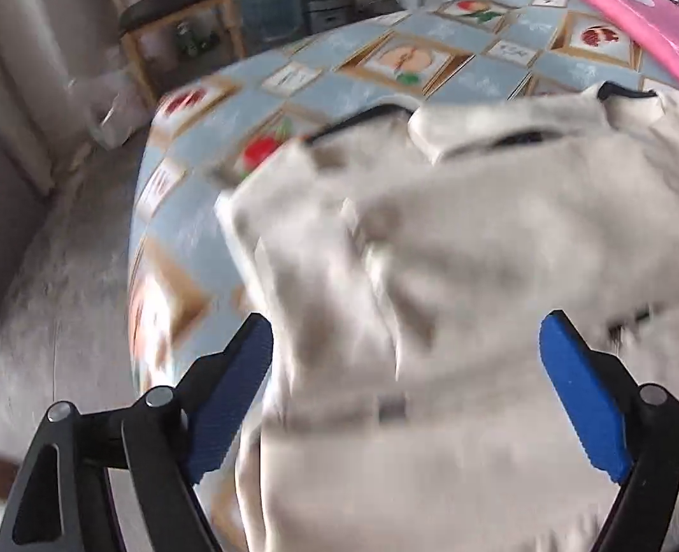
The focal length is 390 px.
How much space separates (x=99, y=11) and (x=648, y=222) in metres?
1.91

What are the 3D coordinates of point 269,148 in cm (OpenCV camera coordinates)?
(-7.2, -12.2, 36.8)

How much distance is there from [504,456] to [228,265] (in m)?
0.23

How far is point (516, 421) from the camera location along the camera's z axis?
7.98 inches

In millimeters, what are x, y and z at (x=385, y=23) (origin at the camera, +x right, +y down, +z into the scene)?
(57, -368, 488)

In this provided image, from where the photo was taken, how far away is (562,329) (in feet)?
0.30

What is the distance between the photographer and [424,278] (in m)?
0.24

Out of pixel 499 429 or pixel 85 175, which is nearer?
pixel 499 429

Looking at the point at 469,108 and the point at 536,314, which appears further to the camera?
the point at 469,108

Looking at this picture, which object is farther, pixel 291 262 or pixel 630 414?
pixel 291 262

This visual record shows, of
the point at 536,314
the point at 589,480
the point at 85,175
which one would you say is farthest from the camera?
the point at 85,175

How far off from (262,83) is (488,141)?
294 mm

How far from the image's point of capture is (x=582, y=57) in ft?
1.26

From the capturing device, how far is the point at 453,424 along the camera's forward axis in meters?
0.21

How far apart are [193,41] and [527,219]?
1.78 m

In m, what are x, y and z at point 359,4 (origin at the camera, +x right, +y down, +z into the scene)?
(0.052, -1.334, 1.609)

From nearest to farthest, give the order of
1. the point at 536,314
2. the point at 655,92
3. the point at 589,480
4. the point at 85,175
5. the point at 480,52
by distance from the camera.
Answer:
the point at 589,480, the point at 536,314, the point at 655,92, the point at 480,52, the point at 85,175

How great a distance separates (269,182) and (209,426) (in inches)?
10.33

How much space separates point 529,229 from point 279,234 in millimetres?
183

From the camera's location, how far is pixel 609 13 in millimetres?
422

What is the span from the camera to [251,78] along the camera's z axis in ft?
1.49

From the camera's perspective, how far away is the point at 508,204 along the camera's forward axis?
10.83 inches

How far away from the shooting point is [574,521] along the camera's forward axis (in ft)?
0.52
